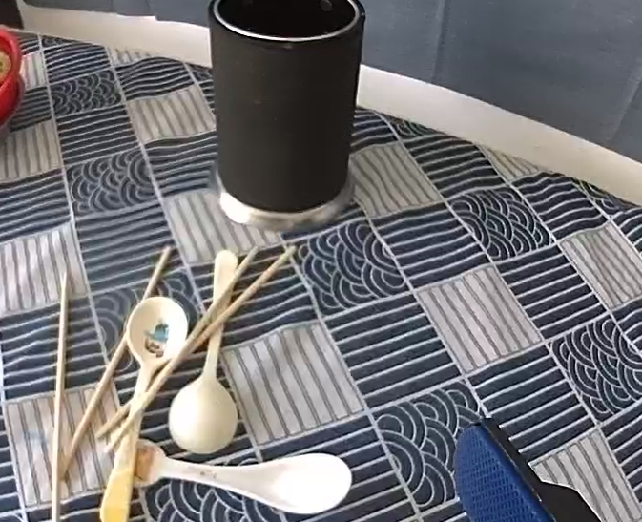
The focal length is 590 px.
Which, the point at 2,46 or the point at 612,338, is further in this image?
the point at 2,46

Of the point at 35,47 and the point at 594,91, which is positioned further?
the point at 35,47

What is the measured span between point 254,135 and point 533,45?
0.299 metres

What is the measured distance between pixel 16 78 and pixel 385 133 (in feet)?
1.115

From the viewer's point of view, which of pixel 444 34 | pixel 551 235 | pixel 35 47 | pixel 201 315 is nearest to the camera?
pixel 201 315

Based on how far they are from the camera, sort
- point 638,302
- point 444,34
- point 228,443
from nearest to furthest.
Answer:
point 228,443 < point 638,302 < point 444,34

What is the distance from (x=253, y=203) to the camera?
1.480ft

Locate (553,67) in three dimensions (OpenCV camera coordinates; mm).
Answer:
(230, -182, 514)

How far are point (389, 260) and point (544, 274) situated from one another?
130mm

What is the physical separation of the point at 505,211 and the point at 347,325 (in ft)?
0.620

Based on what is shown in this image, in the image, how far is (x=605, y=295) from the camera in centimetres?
44.2

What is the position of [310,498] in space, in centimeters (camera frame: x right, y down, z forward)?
(-0.2, 13.0, 30.6)

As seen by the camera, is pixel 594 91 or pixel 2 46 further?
pixel 594 91

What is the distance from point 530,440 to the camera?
0.361 metres

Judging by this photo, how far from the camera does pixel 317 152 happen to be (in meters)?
0.416

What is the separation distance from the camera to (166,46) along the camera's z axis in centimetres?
66.0

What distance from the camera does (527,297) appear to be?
1.432 feet

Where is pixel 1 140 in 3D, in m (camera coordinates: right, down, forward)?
(-0.299, -0.117, 0.490)

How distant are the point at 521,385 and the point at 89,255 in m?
0.332

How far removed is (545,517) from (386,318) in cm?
32.5

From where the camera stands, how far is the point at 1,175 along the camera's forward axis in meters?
0.470

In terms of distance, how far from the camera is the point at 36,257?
0.417m

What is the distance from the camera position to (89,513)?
30.1 centimetres
